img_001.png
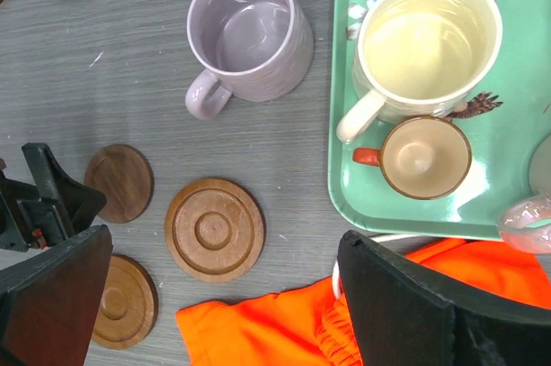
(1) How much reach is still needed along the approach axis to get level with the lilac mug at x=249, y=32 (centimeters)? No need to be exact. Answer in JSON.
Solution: {"estimate_cm": 29}
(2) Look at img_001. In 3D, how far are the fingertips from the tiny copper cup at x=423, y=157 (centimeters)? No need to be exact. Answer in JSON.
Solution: {"estimate_cm": 26}
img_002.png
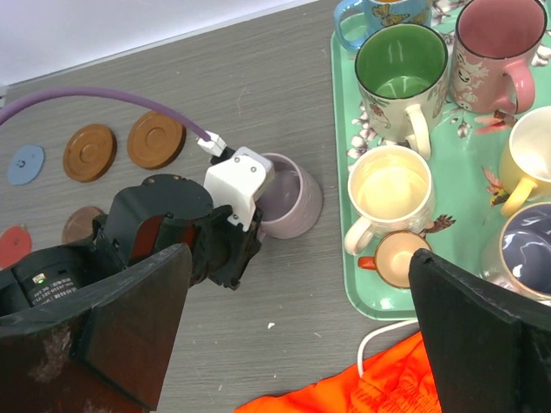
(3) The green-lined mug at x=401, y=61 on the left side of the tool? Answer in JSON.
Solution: {"estimate": false}
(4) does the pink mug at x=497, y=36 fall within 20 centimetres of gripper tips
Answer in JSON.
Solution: {"estimate": false}
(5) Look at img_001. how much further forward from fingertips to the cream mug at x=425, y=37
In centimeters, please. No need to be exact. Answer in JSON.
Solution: {"estimate_cm": 24}
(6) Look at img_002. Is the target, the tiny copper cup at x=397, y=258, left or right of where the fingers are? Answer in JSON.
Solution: {"estimate": "right"}
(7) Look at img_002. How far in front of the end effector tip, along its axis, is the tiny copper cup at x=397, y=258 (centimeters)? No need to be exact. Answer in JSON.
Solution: {"estimate_cm": 15}
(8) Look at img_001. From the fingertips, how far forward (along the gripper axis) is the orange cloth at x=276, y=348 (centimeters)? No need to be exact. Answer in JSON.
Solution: {"estimate_cm": 4}
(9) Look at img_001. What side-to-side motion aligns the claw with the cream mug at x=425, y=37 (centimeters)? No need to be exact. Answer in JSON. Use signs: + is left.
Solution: {"left_cm": -18}
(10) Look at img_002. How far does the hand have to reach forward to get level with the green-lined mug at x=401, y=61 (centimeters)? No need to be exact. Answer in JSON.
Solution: {"estimate_cm": 37}
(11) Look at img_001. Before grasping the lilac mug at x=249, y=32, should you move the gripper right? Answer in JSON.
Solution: {"estimate": true}
